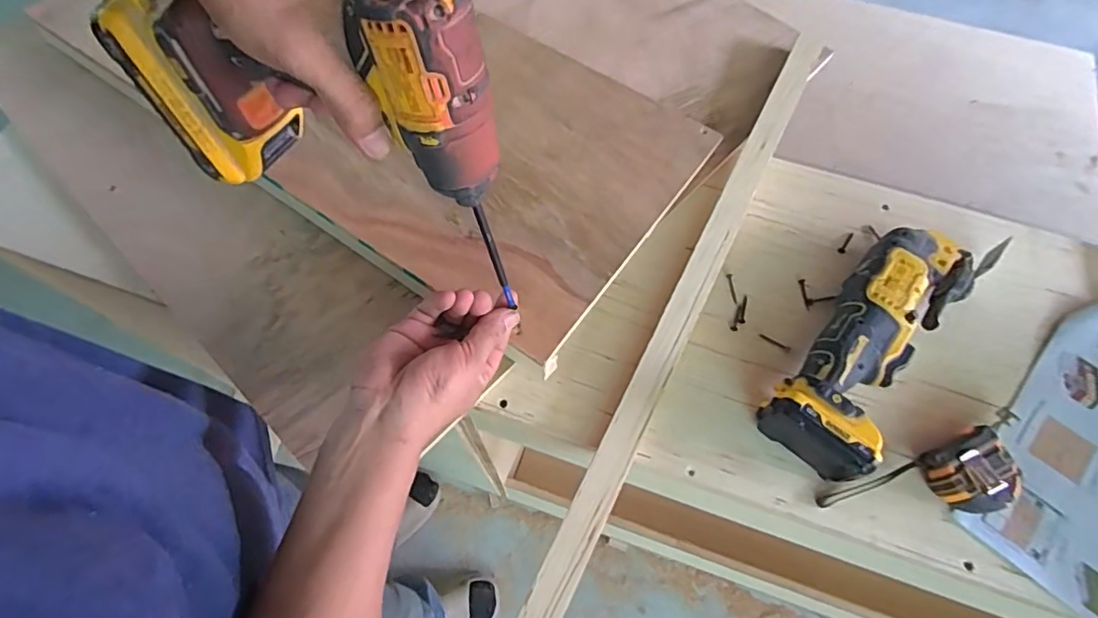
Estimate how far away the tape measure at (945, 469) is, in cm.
46.0
